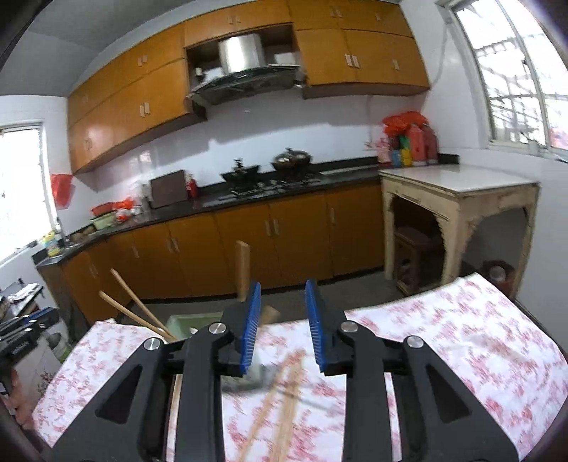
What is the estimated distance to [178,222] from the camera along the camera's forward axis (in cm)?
146.3

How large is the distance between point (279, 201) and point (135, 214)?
160.2cm

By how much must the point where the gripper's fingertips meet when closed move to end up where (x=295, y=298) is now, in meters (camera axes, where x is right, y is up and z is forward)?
(0.091, -0.470, 1.460)

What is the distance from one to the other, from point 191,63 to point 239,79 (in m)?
0.608

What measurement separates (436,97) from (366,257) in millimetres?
1567

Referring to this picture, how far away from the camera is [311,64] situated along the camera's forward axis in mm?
1294

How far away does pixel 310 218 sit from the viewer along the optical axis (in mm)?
1471

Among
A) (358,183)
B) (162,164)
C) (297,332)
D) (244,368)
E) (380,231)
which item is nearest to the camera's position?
(244,368)

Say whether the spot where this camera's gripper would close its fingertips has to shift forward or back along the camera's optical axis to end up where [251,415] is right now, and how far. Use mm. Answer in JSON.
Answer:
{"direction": "forward", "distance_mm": 132}

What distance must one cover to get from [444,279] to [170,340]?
99.1cm

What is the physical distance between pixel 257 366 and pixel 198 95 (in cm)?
175.2

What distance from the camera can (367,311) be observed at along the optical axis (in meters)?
0.458

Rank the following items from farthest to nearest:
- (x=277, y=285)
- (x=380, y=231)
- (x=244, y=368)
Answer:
(x=277, y=285) > (x=380, y=231) > (x=244, y=368)

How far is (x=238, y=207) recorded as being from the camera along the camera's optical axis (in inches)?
56.73

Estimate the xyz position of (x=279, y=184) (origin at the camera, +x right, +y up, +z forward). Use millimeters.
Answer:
(-27, 337, 1573)

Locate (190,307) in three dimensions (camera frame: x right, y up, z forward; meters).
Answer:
(-0.783, -0.643, 1.655)

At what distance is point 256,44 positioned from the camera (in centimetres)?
127.8

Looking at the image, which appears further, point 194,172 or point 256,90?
point 194,172

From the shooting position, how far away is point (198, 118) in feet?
5.390

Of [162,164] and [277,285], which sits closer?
[277,285]

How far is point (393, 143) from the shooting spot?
1.710 meters

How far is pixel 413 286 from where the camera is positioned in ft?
3.740

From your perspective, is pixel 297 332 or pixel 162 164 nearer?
pixel 297 332

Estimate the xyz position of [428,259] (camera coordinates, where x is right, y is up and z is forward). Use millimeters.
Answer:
(986, -192, 1247)

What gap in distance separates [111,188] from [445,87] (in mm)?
3494

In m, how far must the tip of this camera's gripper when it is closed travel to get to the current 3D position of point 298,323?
0.388

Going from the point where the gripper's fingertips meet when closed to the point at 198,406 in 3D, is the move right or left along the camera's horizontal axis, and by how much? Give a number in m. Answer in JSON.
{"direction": "left", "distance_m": 0.025}
